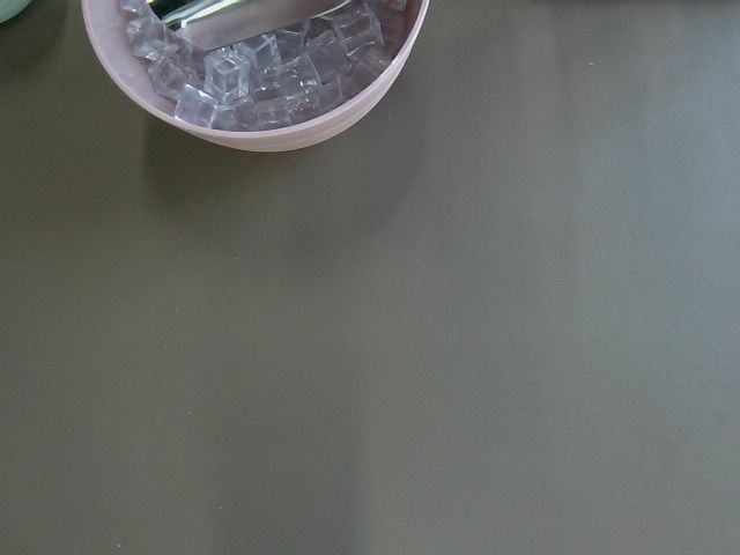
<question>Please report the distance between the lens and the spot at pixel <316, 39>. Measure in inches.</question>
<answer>12.9 inches.</answer>
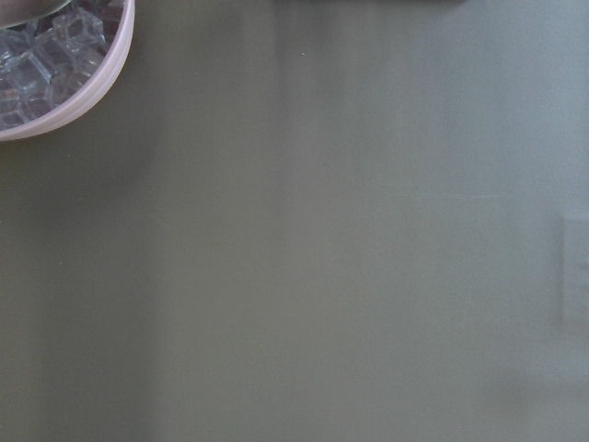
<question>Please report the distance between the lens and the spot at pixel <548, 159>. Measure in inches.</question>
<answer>15.5 inches.</answer>
